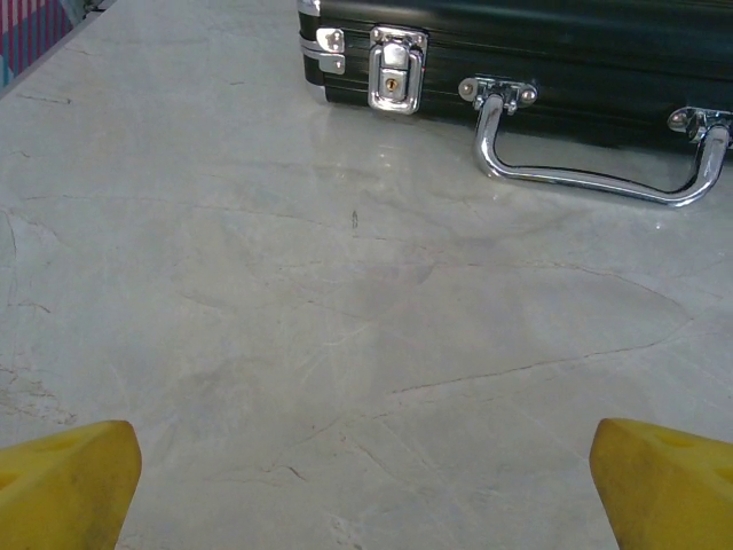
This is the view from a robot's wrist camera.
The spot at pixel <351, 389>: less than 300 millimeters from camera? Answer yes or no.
Yes.
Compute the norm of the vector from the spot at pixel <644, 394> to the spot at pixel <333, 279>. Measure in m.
0.117 meters.
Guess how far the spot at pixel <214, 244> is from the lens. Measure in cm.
19.2 centimeters.
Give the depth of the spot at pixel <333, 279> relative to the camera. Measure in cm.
18.1 centimeters.
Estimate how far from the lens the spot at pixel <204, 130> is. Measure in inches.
9.6 inches.
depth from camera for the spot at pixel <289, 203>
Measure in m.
0.207 meters.
